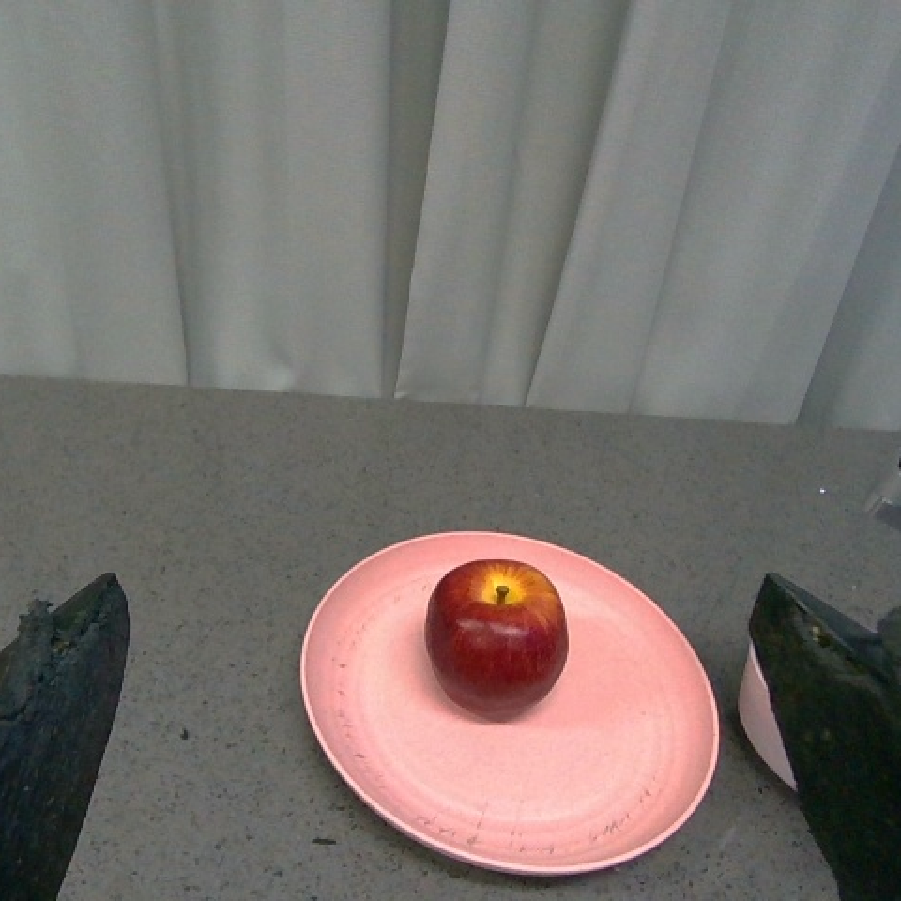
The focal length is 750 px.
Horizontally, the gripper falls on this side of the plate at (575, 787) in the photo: left
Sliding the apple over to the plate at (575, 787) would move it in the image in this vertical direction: down.
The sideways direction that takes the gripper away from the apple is left.
